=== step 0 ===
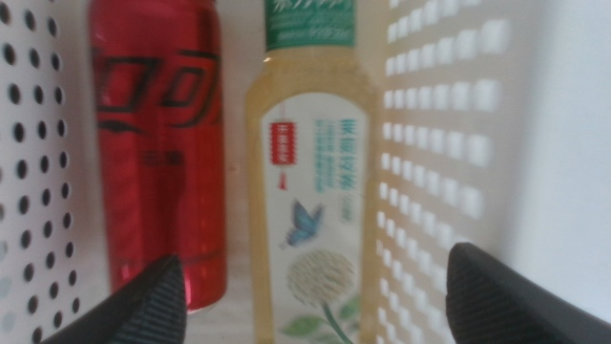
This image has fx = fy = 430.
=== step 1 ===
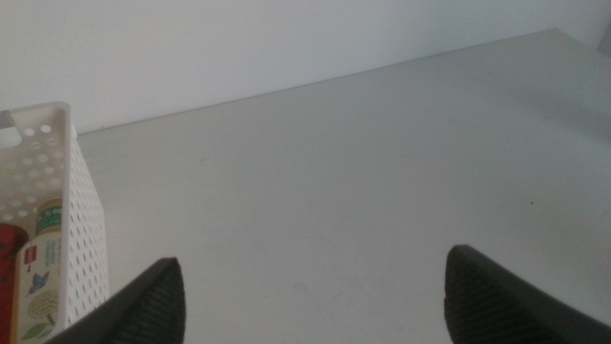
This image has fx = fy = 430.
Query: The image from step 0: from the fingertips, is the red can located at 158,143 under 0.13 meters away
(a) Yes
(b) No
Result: a
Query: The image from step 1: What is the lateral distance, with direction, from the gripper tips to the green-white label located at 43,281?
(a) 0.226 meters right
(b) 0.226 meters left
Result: b
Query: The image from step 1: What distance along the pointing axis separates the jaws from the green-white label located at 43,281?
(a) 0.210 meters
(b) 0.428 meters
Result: a
